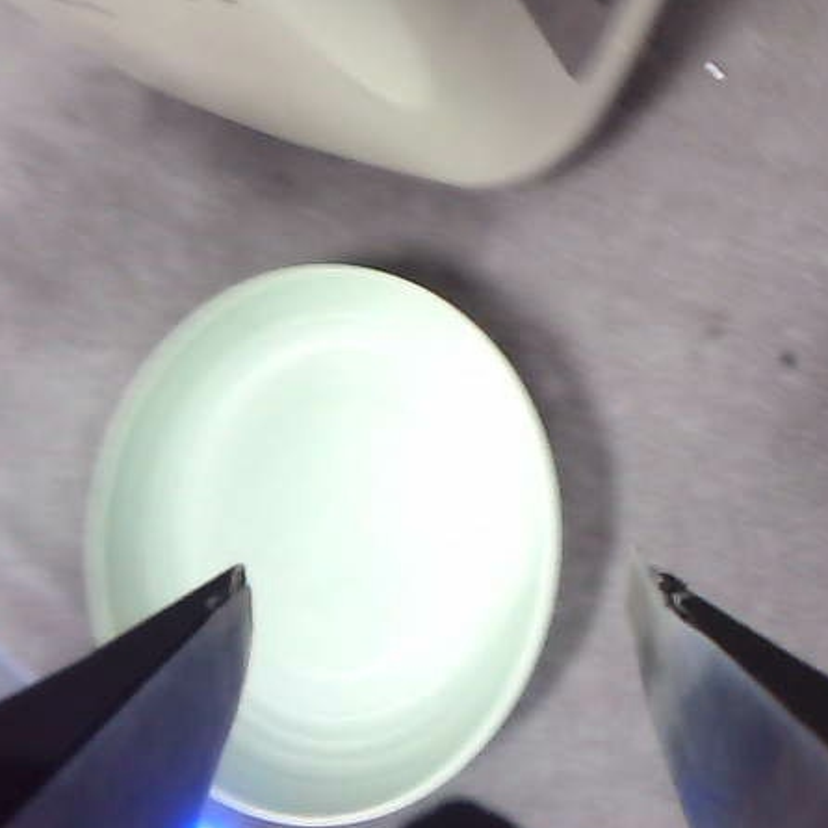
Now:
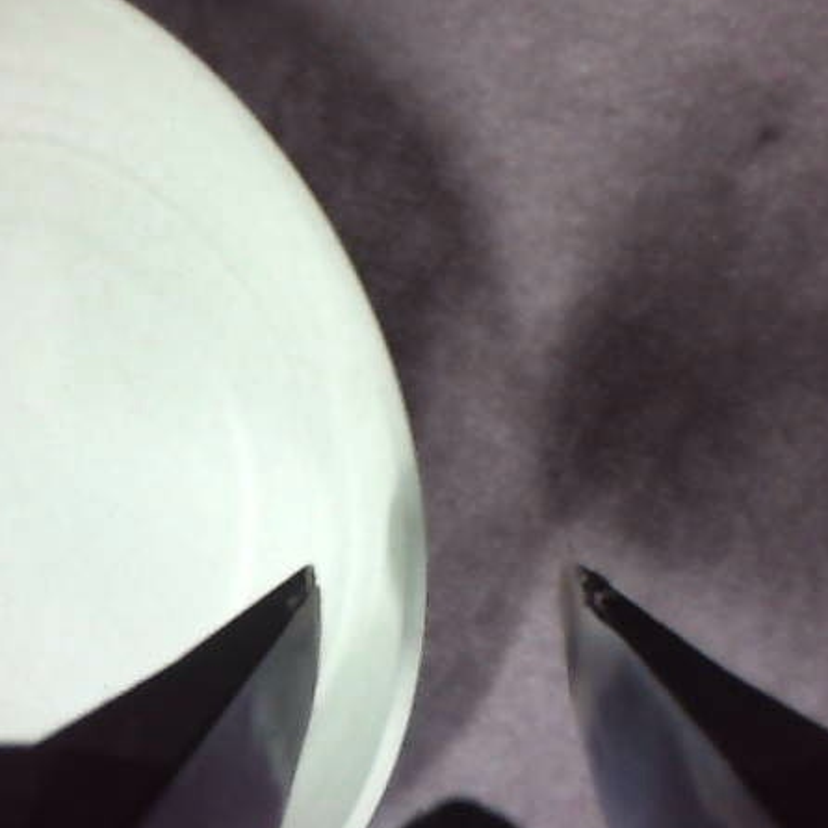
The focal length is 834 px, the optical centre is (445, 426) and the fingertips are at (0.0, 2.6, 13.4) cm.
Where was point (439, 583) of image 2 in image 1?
[564, 565]
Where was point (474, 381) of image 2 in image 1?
[578, 455]
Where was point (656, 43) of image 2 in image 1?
[660, 294]
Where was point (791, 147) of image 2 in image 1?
[725, 335]
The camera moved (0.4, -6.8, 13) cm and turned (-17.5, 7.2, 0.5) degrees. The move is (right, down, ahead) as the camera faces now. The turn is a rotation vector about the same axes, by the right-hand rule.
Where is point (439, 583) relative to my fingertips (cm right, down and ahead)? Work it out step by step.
In image 1: (564, 565)
Lens distortion: small
With the camera's turn undone = (564, 565) rotated by (17.5, -7.2, -0.5) degrees = (457, 307)
Disparity in y = 307 − 583 = -276 px
Pixels from centre = 307 − 426 = -119 px
Depth = (focal length × move down − pixels from centre × move ahead) / disparity = (834 × (-6.8) − (-119) × 13) / (-276) = (-5671.2 − (-1547)) / (-276) = -4124.2 / (-276) = 14.9 cm
Right of the camera = (x − centre x) × depth / focal length = (439 − 445) × 14.9 / 834 = -0.1 cm
Down from the camera = (y − centre y) × depth / focal length = (583 − 426) × 14.9 / 834 = 2.8 cm
Offset = (right, down, depth) − fingertips = (-0.1, 2.8, 14.9) − (0.0, 2.6, 13.4) = (-0.1, 0.2, 1.5) cm
Would closing now pinch that exact spot? maybe
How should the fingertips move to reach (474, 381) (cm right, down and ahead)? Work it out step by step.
In image 1: (578, 455)
Lens distortion: small
With the camera's turn undone = (578, 455) rotated by (17.5, -7.2, -0.5) degrees = (473, 195)
Disparity in y = 195 − 381 = -186 px
Pixels from centre = 195 − 426 = -231 px
Depth = (focal length × move down − pixels from centre × move ahead) / disparity = (834 × (-6.8) − (-231) × 13) / (-186) = (-5671.2 − (-3003)) / (-186) = -2668.2 / (-186) = 14.3 cm
Right of the camera = (x − centre x) × depth / focal length = (474 − 445) × 14.3 / 834 = 0.5 cm
Down from the camera = (y − centre y) × depth / focal length = (381 − 426) × 14.3 / 834 = -0.8 cm
Offset = (right, down, depth) − fingertips = (0.5, -0.8, 14.3) − (0.0, 2.6, 13.4) = (0.5, -3.4, 0.9) cm
Would closing now pinch that exact spot? no
